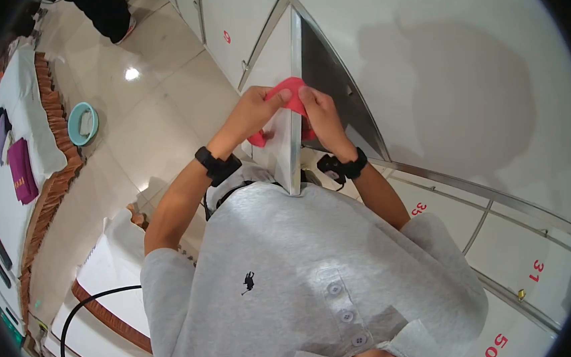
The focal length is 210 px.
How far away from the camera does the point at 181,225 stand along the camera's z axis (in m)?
0.312

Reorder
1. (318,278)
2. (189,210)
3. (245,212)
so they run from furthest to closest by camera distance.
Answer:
(245,212) → (189,210) → (318,278)

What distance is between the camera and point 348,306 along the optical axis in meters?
0.167

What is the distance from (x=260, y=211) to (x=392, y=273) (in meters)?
0.231

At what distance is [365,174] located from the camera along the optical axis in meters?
0.360

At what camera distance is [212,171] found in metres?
0.358

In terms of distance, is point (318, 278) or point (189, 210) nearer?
point (318, 278)

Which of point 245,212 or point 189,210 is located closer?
point 189,210

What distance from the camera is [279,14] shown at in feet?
1.101

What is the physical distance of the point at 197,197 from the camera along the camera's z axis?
0.317 meters

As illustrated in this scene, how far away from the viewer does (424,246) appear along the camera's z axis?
0.831 ft

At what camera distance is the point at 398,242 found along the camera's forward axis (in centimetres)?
26.6

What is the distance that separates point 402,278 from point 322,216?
159 millimetres

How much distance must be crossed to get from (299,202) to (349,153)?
0.125 m

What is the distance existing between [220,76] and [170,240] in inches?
48.43

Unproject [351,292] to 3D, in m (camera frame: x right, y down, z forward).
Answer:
(0.069, 0.118, 0.182)

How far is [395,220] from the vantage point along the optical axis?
36.6 centimetres

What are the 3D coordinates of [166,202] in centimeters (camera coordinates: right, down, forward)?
(-19.8, 4.0, 29.9)

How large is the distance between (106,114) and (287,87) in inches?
59.59

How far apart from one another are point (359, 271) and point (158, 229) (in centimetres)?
31.4

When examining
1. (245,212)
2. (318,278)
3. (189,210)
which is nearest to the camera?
(318,278)

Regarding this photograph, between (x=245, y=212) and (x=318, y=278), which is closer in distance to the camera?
(x=318, y=278)

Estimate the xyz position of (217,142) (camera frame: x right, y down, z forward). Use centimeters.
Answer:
(-10.7, -5.7, 30.6)
